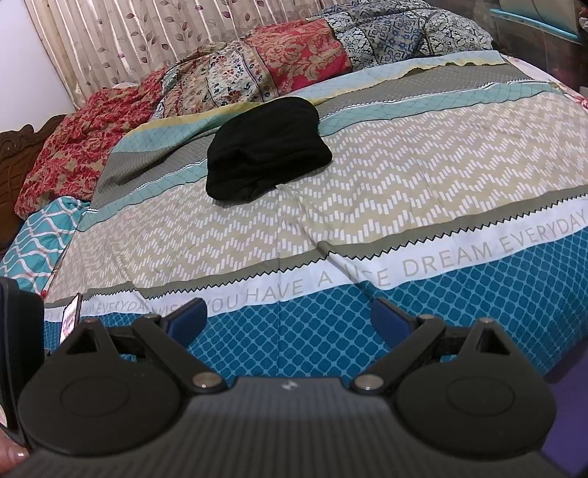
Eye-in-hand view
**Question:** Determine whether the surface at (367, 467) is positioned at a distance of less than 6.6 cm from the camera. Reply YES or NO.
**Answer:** YES

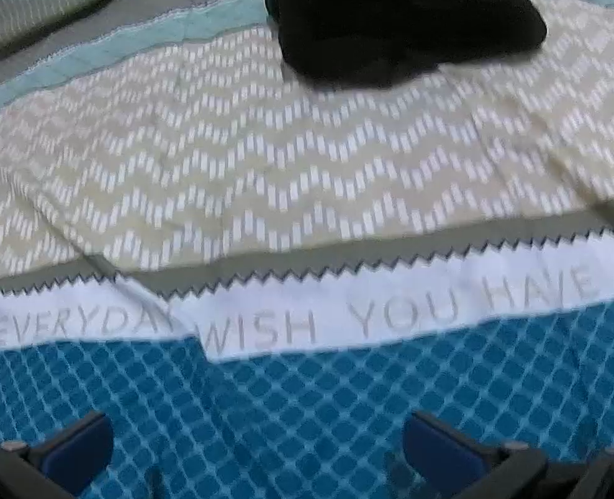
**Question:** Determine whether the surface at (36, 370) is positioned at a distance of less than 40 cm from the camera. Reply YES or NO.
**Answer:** YES

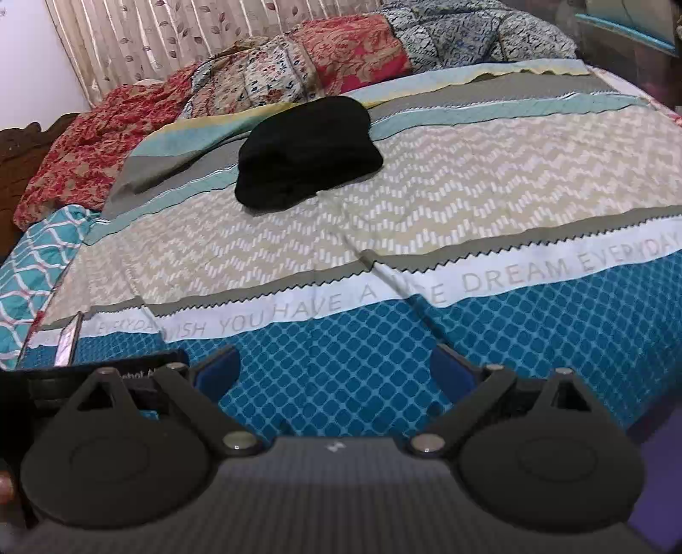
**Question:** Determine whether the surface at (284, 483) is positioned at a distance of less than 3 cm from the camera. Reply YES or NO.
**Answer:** NO

